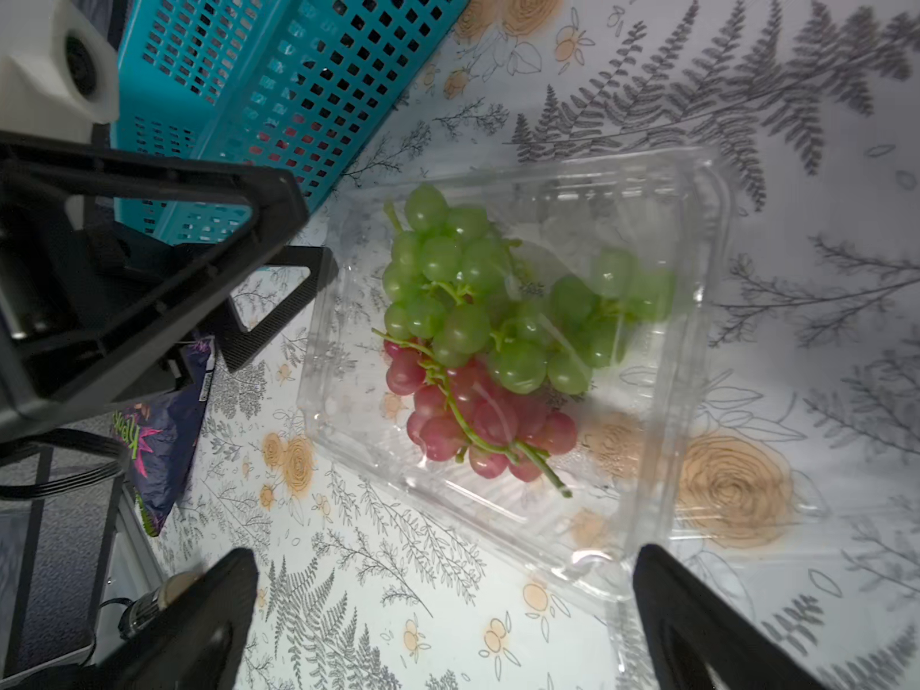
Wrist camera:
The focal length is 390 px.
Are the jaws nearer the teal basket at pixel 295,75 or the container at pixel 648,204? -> The container
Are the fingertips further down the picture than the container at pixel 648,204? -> Yes
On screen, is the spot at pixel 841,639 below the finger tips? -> Yes
